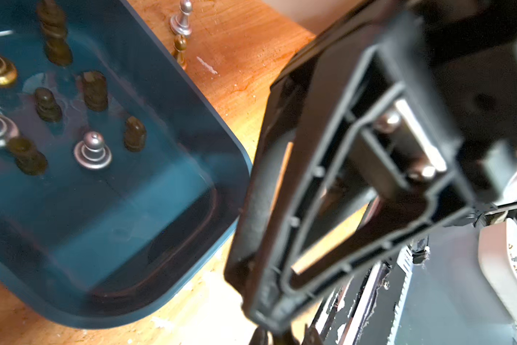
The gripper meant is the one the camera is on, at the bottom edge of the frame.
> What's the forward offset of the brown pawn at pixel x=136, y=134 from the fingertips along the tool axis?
0.146 metres
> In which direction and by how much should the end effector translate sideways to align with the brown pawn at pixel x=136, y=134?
left: 0.123 metres
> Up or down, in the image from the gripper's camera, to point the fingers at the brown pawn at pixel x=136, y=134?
up
